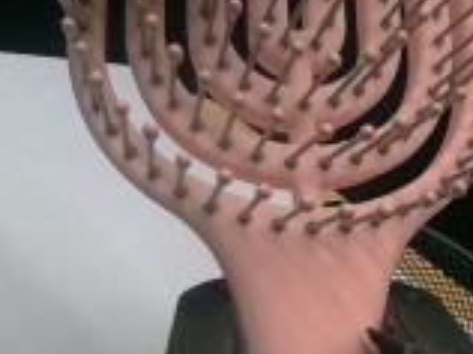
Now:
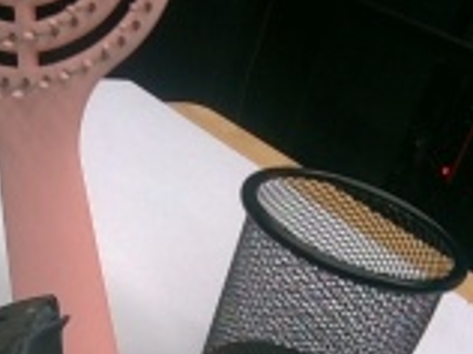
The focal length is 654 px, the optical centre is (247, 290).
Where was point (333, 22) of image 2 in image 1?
hidden
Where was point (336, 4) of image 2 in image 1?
out of view
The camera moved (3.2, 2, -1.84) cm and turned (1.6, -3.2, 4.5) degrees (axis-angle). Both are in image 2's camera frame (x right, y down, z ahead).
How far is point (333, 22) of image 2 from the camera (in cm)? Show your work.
Match in image 1: hidden, so can't triangulate
Depth ≈ 161.3 cm
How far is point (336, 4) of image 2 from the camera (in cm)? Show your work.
Match in image 1: out of view, so can't triangulate
Depth ≈ 133.4 cm
